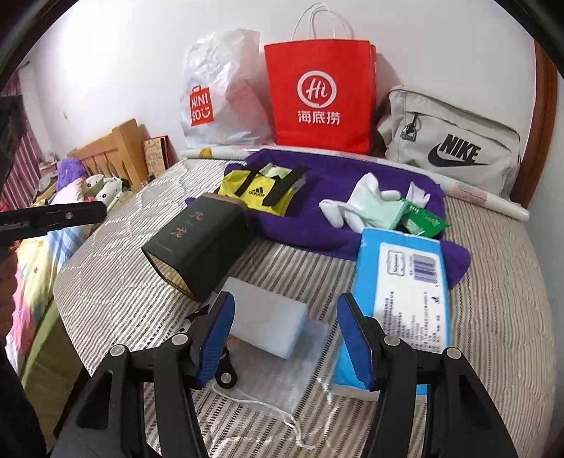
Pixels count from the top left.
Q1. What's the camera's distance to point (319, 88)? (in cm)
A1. 39.0 cm

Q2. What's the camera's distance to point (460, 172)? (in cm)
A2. 32.0 cm

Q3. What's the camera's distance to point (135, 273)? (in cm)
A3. 27.3 cm

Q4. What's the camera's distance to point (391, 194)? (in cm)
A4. 29.9 cm

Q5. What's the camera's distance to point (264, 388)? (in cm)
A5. 15.8 cm

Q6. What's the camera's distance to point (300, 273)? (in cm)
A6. 25.3 cm

